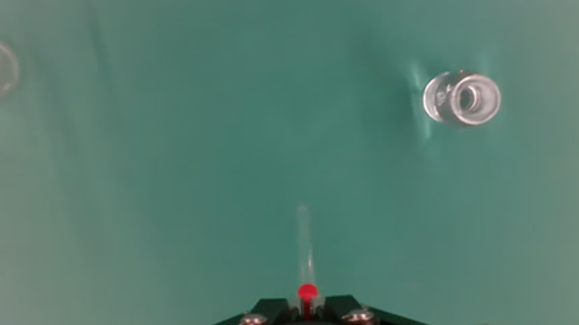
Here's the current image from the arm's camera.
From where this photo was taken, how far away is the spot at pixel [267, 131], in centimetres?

It's 52.9 cm away.

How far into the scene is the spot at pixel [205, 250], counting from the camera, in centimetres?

54.3 cm or so.

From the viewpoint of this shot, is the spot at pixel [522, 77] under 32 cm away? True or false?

false

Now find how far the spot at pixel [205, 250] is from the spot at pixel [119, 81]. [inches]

Roughly 6.4 in.

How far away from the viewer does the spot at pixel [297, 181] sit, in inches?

21.0 in from the camera.

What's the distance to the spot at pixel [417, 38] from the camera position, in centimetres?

Its depth is about 51.9 cm.

